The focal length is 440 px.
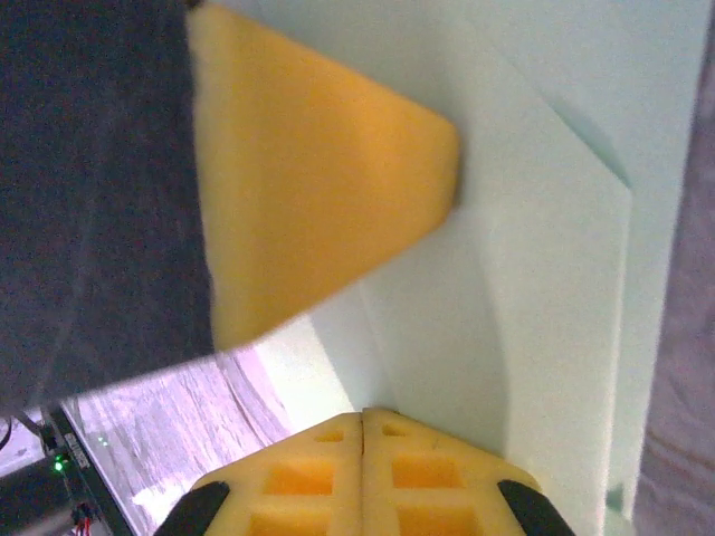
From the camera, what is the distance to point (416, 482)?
7.2 centimetres

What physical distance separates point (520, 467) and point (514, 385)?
0.01 m

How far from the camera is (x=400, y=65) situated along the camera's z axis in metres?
0.07

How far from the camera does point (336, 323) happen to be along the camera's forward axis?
0.10 m

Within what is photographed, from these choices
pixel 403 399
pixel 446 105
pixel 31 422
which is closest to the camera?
pixel 446 105

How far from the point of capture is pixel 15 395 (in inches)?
1.94

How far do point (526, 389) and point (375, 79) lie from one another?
57 millimetres

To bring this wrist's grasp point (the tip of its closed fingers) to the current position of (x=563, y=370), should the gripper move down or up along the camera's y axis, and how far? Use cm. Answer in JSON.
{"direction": "up", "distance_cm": 2.1}

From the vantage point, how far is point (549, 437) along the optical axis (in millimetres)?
67

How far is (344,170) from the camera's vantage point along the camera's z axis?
0.163ft

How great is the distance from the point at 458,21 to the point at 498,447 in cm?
6.8

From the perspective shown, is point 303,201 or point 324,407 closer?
point 303,201

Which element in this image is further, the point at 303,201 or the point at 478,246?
the point at 478,246

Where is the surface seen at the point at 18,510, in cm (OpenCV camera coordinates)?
(-24.8, 17.7, 31.6)

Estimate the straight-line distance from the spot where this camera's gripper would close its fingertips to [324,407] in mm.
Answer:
16

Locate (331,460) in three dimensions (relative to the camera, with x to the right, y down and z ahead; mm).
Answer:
(-5, 31, 71)

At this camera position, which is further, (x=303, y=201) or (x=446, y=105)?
(x=446, y=105)

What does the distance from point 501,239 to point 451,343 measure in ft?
0.07

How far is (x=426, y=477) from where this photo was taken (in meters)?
0.07

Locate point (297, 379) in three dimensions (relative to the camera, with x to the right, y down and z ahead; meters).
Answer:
(-0.016, 0.028, 0.112)

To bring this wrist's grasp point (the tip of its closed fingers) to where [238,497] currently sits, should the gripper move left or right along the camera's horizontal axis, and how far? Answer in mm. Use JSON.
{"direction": "left", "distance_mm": 18}

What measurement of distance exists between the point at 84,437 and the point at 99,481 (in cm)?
3.7

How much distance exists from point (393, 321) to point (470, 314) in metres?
0.02

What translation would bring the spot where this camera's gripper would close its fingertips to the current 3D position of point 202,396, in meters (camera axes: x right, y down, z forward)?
(-0.058, 0.011, 0.064)

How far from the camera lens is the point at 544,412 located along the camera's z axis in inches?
2.62

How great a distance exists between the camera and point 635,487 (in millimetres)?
60

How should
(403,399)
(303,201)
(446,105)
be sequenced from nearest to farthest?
1. (303,201)
2. (446,105)
3. (403,399)
